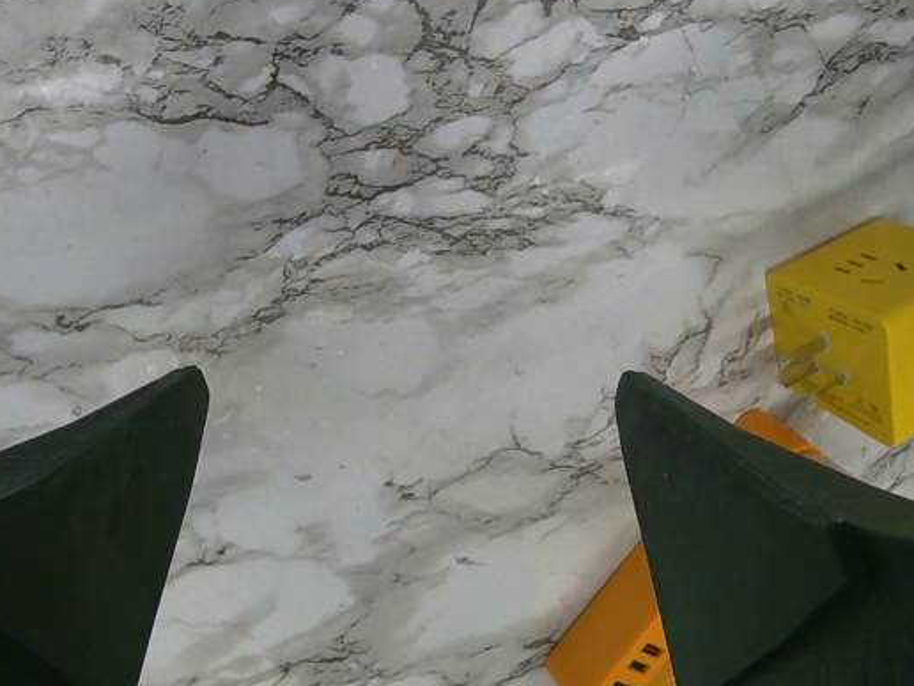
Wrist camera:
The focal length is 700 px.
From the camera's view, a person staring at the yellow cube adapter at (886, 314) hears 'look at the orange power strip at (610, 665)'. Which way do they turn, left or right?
left
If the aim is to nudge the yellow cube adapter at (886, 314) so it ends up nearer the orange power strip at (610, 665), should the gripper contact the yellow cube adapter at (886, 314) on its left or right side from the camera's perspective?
right
